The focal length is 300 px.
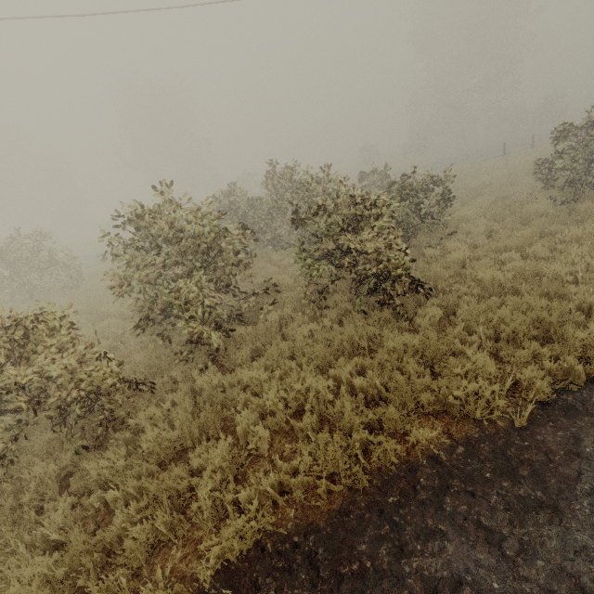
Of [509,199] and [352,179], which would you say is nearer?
[509,199]

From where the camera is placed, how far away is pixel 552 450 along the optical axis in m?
3.66

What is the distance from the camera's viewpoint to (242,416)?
16.3 ft

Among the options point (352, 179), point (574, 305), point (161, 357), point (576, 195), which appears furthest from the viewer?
point (352, 179)

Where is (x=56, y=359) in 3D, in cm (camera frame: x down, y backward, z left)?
(96, -454, 368)

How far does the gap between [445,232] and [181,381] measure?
926 cm

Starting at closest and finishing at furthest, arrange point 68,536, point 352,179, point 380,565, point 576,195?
point 380,565
point 68,536
point 576,195
point 352,179

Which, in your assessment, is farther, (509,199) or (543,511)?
(509,199)

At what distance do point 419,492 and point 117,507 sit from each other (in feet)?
12.7

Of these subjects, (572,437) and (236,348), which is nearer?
(572,437)

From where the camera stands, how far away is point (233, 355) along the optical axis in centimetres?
632

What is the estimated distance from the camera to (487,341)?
521 cm

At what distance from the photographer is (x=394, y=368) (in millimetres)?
4816

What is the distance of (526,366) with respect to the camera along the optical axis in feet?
14.5

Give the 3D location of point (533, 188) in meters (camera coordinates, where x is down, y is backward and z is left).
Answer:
(-4.70, -12.92, -10.28)

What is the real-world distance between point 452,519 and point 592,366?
3.09 m

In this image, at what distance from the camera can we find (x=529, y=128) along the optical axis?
34188 mm

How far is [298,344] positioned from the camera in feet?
19.4

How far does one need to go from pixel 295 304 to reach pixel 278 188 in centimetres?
660
